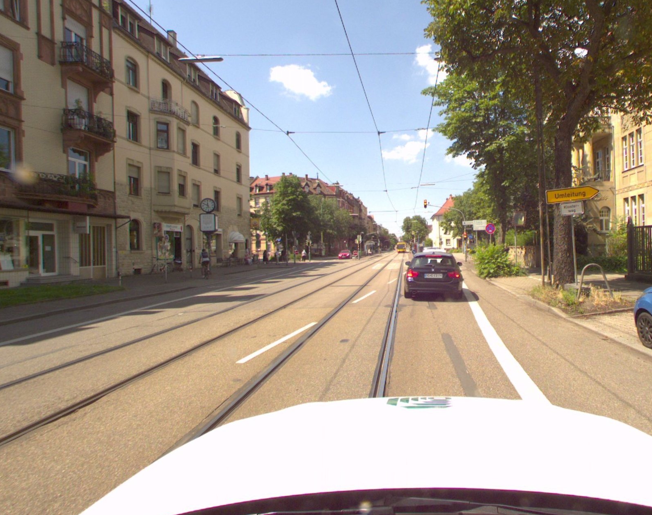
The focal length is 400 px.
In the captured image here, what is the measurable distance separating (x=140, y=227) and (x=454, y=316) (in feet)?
84.9

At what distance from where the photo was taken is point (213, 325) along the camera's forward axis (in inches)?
359

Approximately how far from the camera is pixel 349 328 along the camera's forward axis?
25.5ft

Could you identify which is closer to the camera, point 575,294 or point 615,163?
point 575,294

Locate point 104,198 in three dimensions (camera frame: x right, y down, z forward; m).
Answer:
(-12.27, -3.41, 26.50)

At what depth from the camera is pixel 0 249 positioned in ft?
81.3

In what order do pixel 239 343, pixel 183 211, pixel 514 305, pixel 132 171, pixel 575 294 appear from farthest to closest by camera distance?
pixel 183 211, pixel 132 171, pixel 514 305, pixel 575 294, pixel 239 343

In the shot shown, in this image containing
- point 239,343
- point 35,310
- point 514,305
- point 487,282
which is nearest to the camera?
point 239,343

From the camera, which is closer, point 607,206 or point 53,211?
point 53,211

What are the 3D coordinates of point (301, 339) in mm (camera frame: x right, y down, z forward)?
(-327, 1391, 7195)

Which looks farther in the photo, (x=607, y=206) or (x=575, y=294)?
(x=607, y=206)

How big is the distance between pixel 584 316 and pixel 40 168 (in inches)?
966

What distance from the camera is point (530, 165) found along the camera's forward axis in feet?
64.3

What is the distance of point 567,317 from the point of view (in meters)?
8.14

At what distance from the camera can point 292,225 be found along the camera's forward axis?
211ft

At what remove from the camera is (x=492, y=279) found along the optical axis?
18.5m

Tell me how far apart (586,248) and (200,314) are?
80.9 feet

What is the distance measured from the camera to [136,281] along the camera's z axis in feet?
82.1

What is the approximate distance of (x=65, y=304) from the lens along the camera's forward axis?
15.1m

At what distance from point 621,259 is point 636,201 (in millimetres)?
6297

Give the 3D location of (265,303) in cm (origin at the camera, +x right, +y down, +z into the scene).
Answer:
(-165, 134, 1277)

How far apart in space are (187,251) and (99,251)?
30.2ft

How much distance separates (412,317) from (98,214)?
70.2ft
